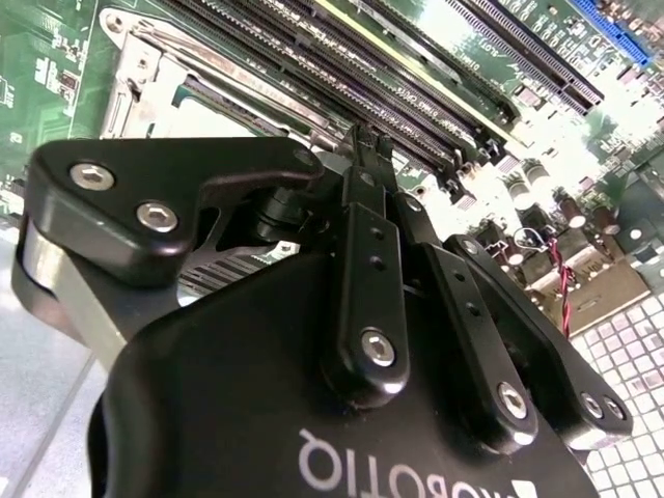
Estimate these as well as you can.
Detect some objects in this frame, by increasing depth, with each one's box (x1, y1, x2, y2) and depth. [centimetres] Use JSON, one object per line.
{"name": "green computer motherboard", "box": [0, 0, 664, 237], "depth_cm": 14.1}
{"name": "red and black wire", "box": [549, 238, 574, 338], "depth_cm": 18.0}

